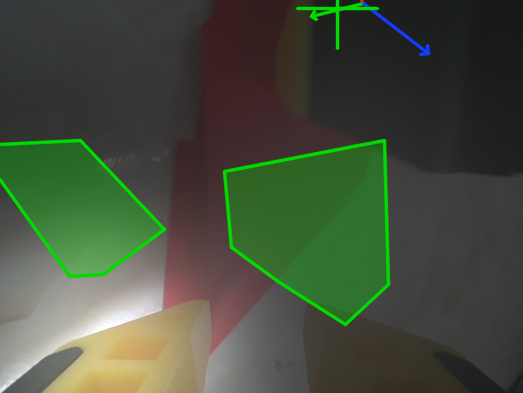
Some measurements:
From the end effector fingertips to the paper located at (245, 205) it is 4.5 cm.
